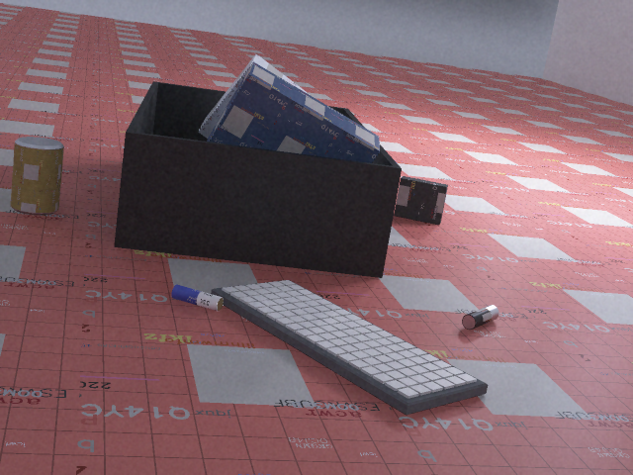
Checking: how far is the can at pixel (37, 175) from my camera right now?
Roughly 4.8 ft.
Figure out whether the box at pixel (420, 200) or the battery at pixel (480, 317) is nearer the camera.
The battery, by the look of it.
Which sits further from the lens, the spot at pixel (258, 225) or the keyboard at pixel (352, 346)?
It's the spot at pixel (258, 225).
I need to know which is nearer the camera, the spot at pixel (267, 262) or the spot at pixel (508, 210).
I'd say the spot at pixel (267, 262).
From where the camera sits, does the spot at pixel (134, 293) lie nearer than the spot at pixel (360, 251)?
yes
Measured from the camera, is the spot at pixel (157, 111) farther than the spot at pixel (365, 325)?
yes
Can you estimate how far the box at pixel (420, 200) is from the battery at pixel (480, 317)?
Close to 1.9 ft.
